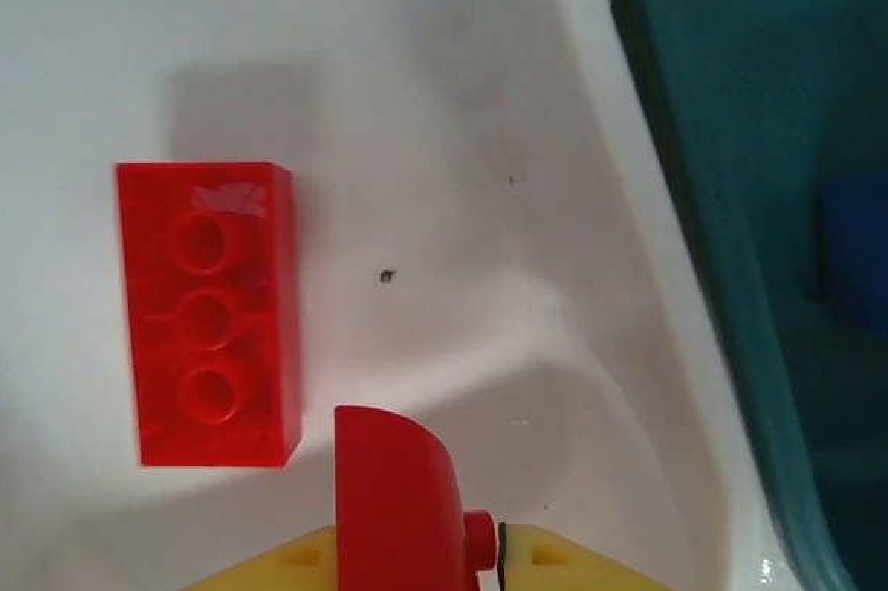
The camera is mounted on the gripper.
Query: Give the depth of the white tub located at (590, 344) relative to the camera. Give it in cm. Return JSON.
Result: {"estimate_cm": 14.2}
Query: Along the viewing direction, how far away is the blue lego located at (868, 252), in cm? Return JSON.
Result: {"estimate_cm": 12.1}
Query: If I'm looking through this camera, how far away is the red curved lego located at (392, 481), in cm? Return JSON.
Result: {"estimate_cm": 7.6}
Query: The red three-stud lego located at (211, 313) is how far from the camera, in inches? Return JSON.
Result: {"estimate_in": 4.9}
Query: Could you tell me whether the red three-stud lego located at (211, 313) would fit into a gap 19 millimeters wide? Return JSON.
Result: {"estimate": false}
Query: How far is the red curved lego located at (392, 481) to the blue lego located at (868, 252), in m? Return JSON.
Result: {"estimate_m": 0.110}
